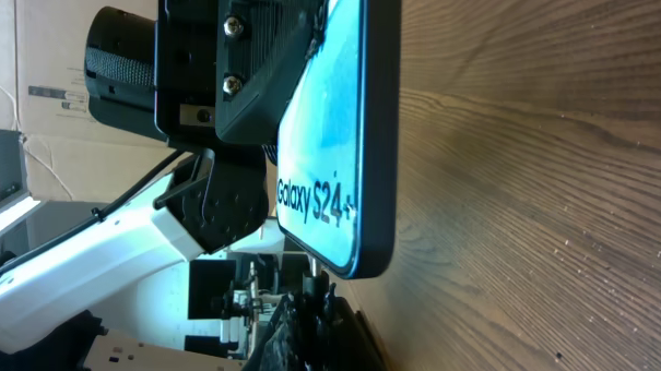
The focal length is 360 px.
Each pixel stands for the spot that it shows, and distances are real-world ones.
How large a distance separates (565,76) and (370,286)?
0.398 metres

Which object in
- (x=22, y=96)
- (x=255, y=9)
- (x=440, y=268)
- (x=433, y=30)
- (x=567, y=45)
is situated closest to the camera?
(x=255, y=9)

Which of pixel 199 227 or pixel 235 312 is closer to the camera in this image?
pixel 199 227

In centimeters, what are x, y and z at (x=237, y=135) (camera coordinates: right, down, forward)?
(-3.7, -2.0, 13.9)

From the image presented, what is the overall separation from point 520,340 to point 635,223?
12.3cm

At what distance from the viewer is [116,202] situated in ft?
0.921

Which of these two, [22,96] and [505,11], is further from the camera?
[22,96]

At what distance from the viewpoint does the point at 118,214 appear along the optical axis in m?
0.274

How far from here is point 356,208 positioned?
6.5 cm

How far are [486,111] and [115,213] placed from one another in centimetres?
33.1

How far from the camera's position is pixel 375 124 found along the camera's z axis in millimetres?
64

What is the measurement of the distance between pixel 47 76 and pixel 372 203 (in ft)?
3.001

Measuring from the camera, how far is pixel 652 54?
0.199 metres

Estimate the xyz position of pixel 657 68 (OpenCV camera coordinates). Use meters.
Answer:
(0.181, -0.065, 0.197)

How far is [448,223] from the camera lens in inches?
14.60

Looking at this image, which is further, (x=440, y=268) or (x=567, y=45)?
(x=440, y=268)

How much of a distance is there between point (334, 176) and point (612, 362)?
0.236 m

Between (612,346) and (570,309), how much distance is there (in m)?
0.029

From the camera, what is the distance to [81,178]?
0.754m

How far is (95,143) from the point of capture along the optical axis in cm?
75.7

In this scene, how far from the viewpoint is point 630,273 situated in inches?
7.92

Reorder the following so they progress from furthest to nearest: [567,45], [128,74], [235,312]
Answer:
[235,312]
[567,45]
[128,74]

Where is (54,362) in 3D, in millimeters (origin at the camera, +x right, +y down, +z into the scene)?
(-243, 156, 306)
